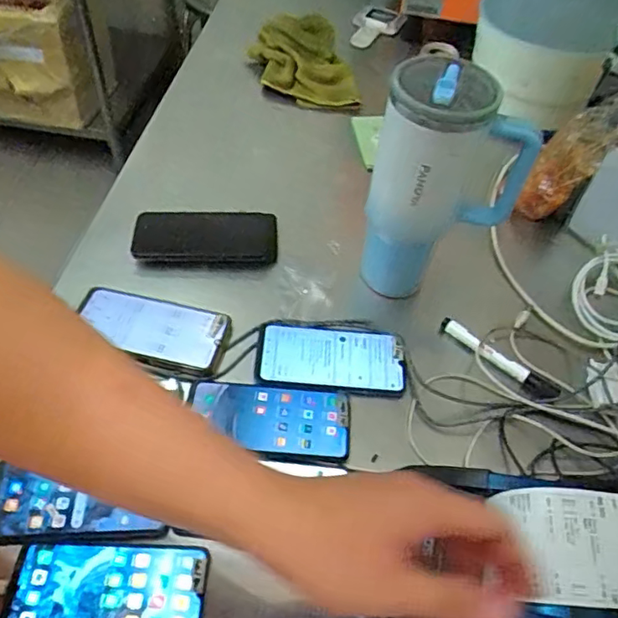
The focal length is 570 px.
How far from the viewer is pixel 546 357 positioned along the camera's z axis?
658 millimetres

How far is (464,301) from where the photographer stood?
0.71 m

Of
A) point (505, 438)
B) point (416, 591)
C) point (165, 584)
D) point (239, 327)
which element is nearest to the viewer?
point (416, 591)

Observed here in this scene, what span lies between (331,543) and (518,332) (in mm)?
441

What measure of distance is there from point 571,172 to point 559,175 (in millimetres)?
16

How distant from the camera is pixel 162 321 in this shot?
0.63m

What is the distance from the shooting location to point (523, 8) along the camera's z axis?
72.2 centimetres

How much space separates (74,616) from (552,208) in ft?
2.28

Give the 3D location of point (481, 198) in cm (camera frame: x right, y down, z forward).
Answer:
(16.7, -10.7, 54.5)

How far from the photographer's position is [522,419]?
583 millimetres

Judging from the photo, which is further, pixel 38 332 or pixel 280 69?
pixel 280 69

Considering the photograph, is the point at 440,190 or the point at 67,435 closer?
the point at 67,435

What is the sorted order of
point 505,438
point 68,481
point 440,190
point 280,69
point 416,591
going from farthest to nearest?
point 280,69
point 505,438
point 440,190
point 68,481
point 416,591

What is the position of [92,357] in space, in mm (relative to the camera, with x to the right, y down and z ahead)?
(-119, 27, 312)

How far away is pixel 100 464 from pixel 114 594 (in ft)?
0.74

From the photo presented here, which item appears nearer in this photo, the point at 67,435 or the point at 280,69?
the point at 67,435

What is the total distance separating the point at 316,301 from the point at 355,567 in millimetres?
427

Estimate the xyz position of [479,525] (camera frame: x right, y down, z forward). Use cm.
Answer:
(9.6, 12.3, 32.0)

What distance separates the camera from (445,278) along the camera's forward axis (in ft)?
2.30

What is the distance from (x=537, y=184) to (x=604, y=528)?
0.46 m

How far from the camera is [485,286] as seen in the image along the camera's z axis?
0.69 meters

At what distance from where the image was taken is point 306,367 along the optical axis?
1.991 ft

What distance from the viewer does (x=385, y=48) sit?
1055 mm
